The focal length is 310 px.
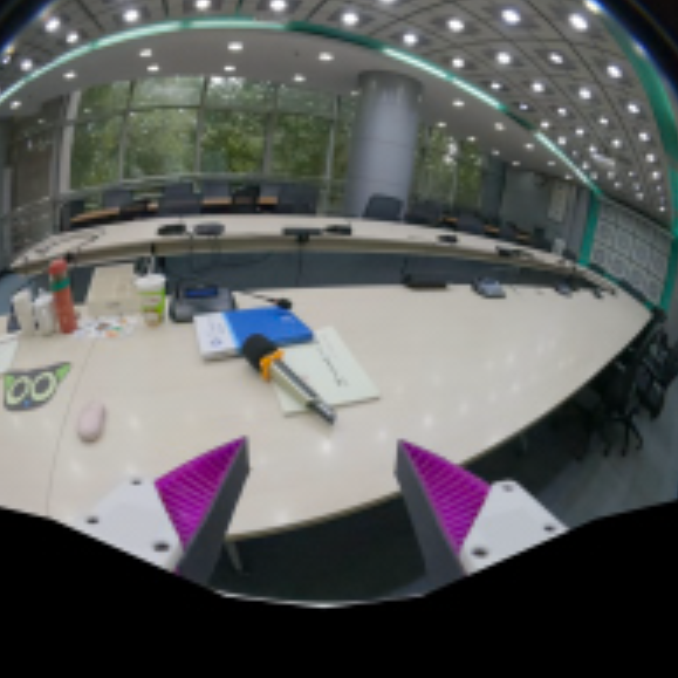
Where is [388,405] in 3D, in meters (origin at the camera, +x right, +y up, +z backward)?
(0.105, -0.142, -0.640)

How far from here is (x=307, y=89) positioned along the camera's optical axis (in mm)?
4249

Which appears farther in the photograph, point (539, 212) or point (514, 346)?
point (539, 212)

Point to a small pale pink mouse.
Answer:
[89, 419]

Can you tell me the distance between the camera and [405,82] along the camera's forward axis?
315.0 centimetres

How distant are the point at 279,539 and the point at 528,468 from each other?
1393mm

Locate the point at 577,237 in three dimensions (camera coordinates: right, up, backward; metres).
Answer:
(6.951, 2.828, -6.388)

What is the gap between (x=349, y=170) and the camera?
4.074m

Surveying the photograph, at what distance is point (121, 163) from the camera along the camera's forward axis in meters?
3.451

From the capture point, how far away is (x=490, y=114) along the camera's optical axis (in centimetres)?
394.4

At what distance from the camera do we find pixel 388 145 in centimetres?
362.1

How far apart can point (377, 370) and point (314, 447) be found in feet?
0.961

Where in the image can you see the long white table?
(458,360)

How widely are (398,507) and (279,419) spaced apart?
1035mm

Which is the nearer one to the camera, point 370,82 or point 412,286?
point 412,286

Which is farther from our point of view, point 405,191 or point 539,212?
point 539,212

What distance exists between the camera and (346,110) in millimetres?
4877

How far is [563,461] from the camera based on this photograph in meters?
1.429

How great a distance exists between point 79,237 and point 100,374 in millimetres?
2001
